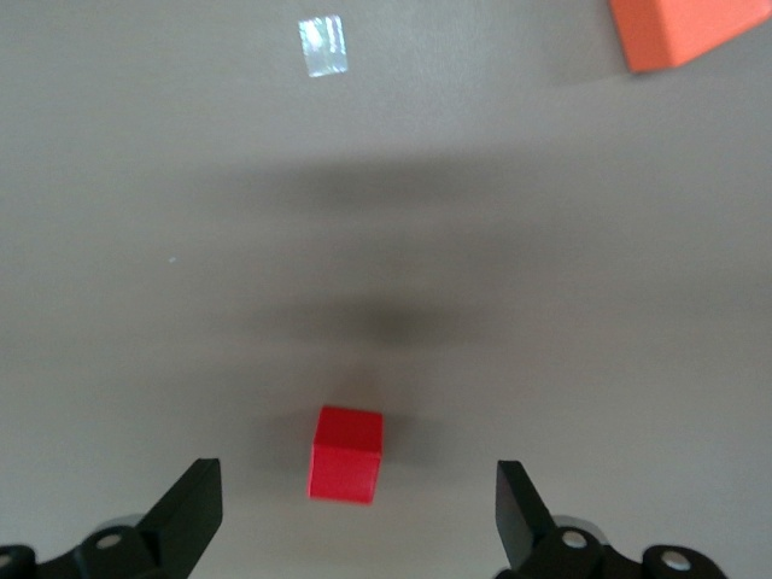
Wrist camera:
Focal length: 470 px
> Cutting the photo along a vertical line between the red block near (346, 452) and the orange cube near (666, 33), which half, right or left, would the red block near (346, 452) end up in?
left
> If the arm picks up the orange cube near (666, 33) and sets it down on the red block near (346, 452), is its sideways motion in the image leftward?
yes
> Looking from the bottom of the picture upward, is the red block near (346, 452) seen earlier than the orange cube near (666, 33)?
yes
